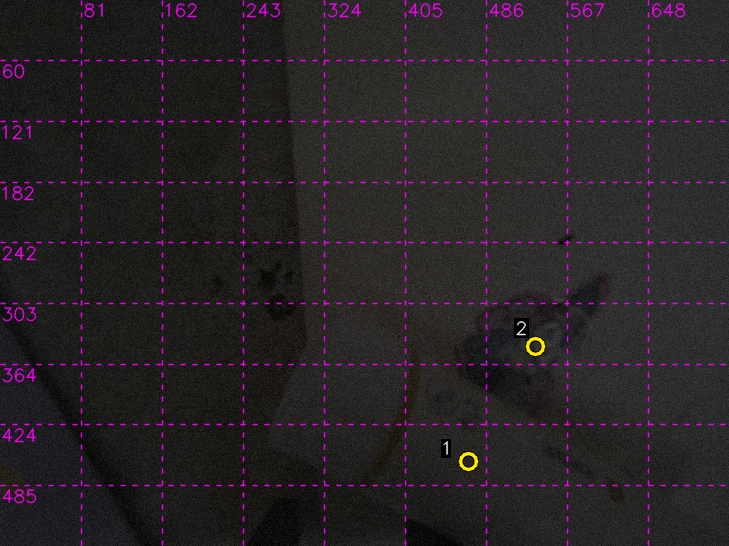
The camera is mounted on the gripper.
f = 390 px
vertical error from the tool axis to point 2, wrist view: 4.1 cm up
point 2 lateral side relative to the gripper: Right
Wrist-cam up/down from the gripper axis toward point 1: Up
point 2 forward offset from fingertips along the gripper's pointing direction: 0.7 cm
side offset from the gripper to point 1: 1.9 cm to the right
